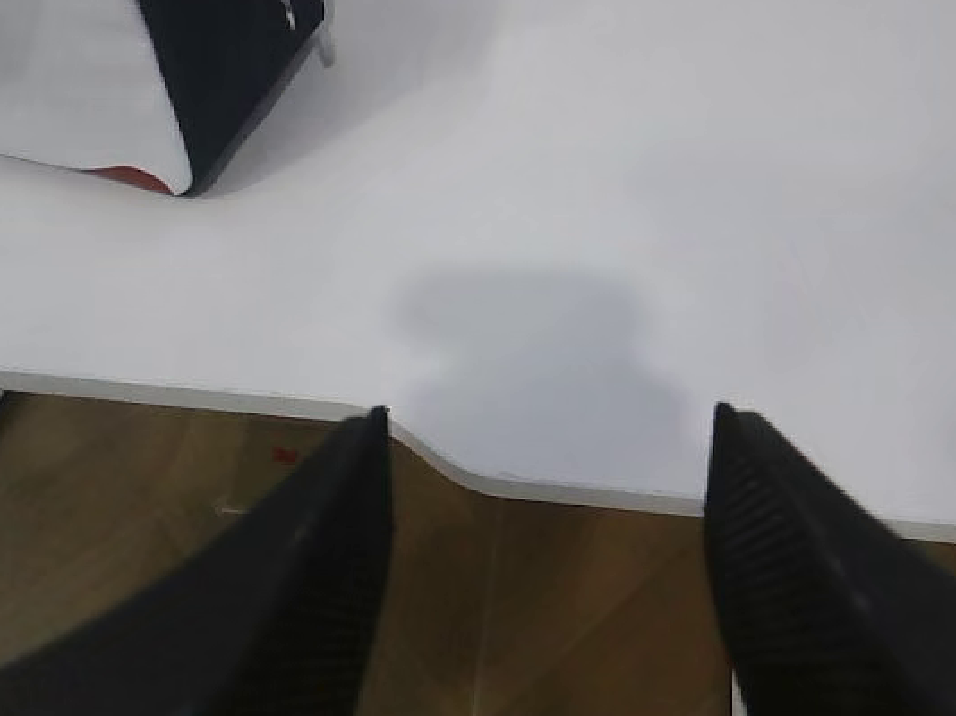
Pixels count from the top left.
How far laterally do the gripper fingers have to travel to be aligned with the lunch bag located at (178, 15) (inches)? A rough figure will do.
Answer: left by 5 inches
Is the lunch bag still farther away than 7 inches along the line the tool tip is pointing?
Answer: yes
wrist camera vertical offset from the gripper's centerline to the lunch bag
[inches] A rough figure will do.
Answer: up by 1 inch
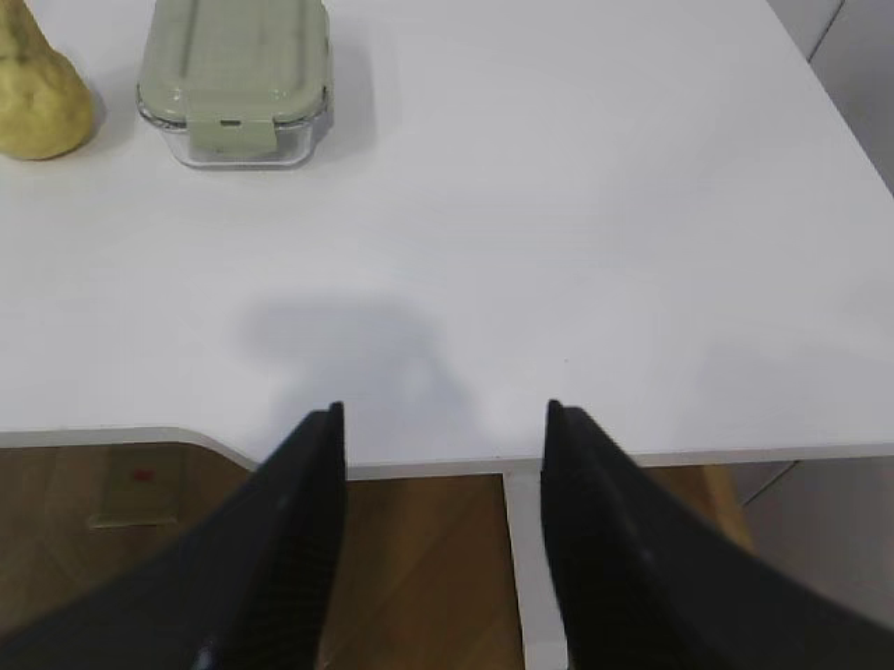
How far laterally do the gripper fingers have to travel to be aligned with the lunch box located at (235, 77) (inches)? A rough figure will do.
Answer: left by 4 inches
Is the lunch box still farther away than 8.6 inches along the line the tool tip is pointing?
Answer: yes
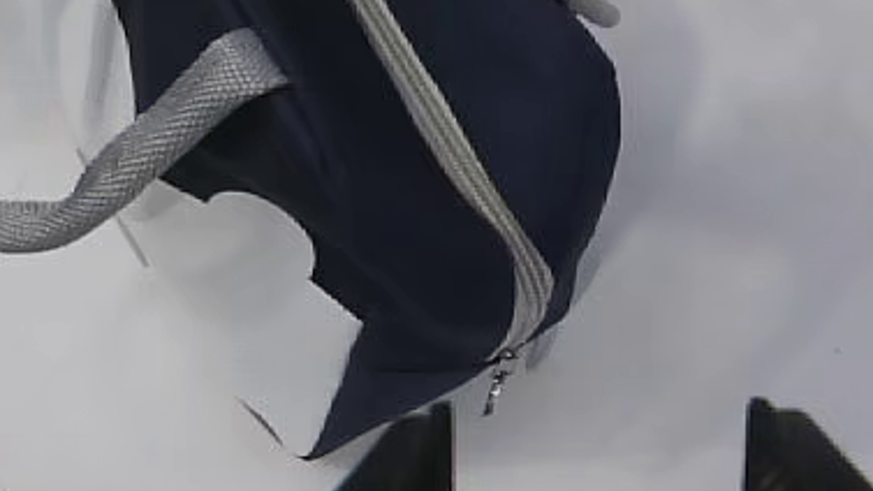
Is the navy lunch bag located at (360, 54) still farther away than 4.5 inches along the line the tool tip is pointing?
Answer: yes
